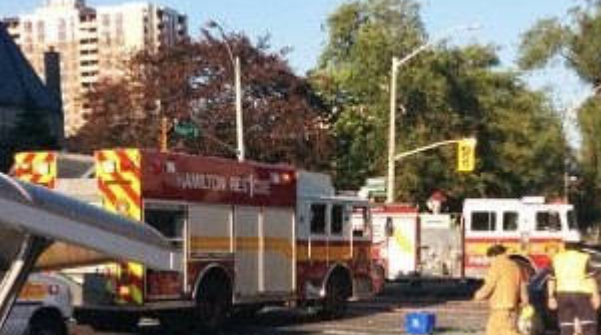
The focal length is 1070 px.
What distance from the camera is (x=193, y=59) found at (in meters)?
50.5

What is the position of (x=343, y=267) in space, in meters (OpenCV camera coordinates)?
(0.90, 2.09, 22.36)

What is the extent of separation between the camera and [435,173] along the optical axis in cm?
5016

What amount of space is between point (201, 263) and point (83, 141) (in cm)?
3719

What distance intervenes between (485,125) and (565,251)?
133 ft

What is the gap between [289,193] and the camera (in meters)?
20.8

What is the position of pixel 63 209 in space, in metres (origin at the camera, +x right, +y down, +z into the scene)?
(-1.07, 0.19, 4.79)

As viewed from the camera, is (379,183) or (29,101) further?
(29,101)

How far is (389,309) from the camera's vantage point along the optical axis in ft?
81.8

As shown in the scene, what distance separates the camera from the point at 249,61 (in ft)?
165

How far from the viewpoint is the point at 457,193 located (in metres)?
51.3

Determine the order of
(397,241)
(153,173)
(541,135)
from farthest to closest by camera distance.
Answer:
(541,135) → (397,241) → (153,173)

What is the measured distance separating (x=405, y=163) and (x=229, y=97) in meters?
8.69

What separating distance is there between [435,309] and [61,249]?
20.5 metres

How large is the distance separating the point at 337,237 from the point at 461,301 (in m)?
7.68

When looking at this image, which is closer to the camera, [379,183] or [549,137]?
[379,183]

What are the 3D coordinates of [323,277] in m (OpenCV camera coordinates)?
(0.47, 2.23, 21.70)

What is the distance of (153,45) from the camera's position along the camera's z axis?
54.9 m

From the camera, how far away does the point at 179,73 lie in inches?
1958

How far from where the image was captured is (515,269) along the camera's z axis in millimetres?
14274

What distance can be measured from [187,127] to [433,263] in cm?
868

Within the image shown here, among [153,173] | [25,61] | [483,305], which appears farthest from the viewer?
[25,61]

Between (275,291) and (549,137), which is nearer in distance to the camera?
(275,291)
